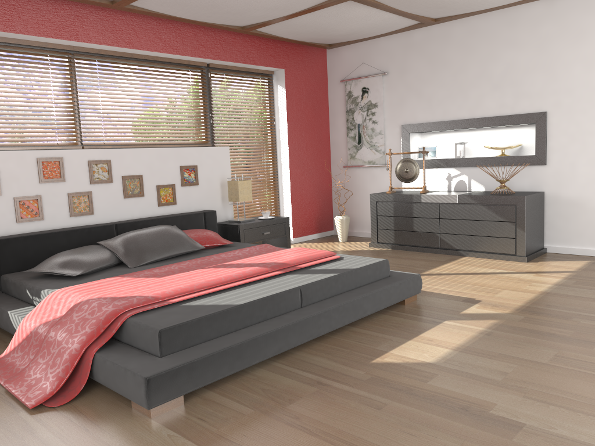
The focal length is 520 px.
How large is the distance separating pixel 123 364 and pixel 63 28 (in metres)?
3.21

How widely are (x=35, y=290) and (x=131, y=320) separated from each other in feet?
3.87

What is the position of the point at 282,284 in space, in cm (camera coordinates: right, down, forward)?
(-9, 36, 301)

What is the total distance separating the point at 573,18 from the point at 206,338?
174 inches

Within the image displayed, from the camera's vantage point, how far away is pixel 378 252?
553cm

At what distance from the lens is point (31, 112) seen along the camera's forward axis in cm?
427

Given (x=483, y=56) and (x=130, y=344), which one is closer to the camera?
(x=130, y=344)

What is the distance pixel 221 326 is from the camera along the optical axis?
2.53 meters

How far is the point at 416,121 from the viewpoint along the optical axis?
5.90 meters

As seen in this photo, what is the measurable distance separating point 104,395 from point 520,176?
440 centimetres

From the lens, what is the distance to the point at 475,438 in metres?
1.86

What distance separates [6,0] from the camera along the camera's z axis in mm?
3921

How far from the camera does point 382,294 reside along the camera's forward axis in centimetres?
329

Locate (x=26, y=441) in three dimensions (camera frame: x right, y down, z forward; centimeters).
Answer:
(-105, 85, 199)

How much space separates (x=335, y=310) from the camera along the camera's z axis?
2945 millimetres

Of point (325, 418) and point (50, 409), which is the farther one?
point (50, 409)

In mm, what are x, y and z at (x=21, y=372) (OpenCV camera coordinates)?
(-1362, 739, 2545)

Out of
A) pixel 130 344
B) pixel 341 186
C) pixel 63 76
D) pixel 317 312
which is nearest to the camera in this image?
pixel 130 344

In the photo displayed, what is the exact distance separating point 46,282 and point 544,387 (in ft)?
9.72

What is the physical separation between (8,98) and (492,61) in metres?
4.50

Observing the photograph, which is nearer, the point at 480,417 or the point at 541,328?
the point at 480,417

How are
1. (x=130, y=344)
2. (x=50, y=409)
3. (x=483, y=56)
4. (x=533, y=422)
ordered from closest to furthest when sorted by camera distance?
(x=533, y=422), (x=50, y=409), (x=130, y=344), (x=483, y=56)

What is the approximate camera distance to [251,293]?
2843mm
